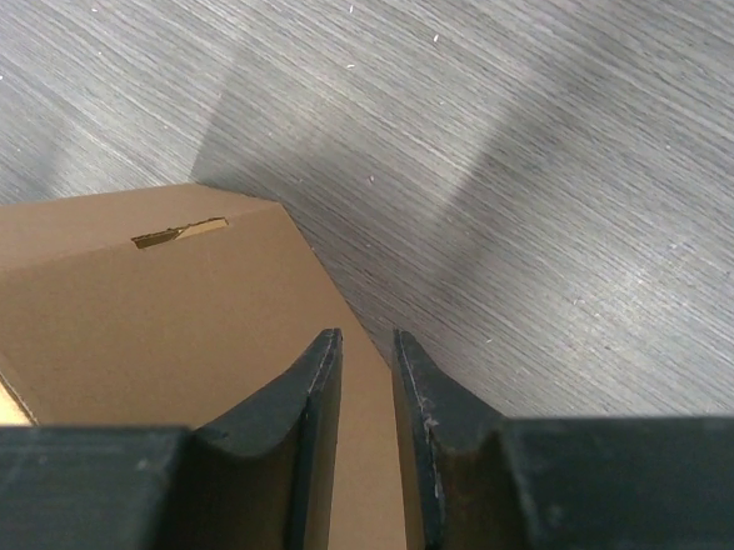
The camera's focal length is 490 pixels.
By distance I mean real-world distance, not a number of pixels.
The vector from pixel (173, 73) to pixel (116, 355) has a length of 19.6 centimeters.
From the viewpoint of this photo, pixel (514, 403) is 26.0 centimeters away.
The Euclidean distance from pixel (514, 403) to pixel (437, 335) measures 5.4 centimeters.
In this image, the depth of pixel (437, 335) is roughly 26.4 centimeters.
The camera sees pixel (116, 355) at a depth of 13.3 centimeters.
Comparing pixel (173, 73) with pixel (453, 46), the object at greater depth is pixel (173, 73).
